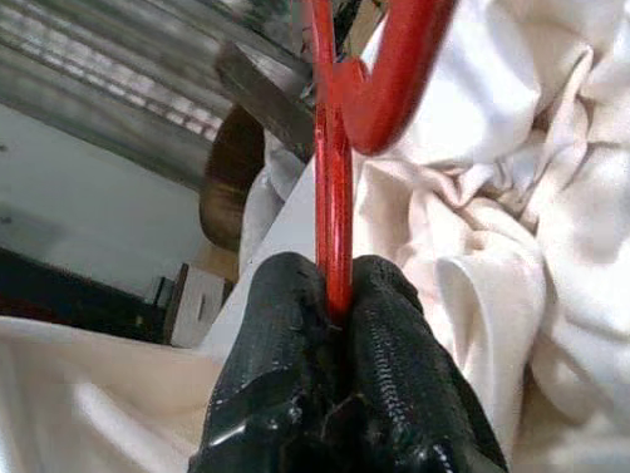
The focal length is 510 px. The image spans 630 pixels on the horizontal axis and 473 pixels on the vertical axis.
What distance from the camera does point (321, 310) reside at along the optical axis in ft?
0.25

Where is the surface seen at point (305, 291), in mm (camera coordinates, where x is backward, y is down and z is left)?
(-77, 8, 2)

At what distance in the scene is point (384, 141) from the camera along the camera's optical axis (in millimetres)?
65

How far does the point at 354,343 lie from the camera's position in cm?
7.1

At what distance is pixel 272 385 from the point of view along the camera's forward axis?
0.197 ft

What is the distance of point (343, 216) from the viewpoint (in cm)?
8.8

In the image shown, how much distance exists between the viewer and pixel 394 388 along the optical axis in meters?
0.06

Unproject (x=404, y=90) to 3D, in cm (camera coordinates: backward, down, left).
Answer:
(-5.9, -1.7, -1.0)

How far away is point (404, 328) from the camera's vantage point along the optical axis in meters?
0.07

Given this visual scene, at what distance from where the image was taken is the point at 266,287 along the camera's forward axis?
0.258 ft

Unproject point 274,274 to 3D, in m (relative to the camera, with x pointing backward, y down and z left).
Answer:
(-0.082, 0.006, 0.007)

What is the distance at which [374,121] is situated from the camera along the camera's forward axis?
6.3 cm
